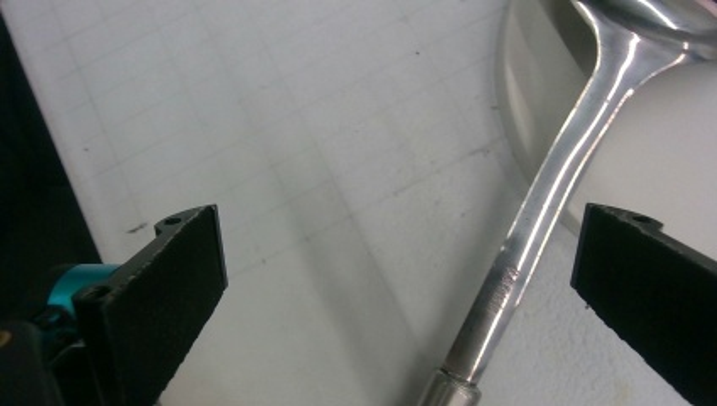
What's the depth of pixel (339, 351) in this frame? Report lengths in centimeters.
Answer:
Around 17.1cm.
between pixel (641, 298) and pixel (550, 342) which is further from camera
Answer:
I think pixel (550, 342).
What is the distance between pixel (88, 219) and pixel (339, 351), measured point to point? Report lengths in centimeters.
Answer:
Looks like 14.3cm.
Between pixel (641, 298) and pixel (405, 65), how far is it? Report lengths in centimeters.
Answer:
roughly 14.7cm
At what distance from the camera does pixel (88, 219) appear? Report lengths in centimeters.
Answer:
Depth: 18.6cm.
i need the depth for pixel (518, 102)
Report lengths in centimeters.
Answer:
Roughly 16.8cm from the viewpoint.
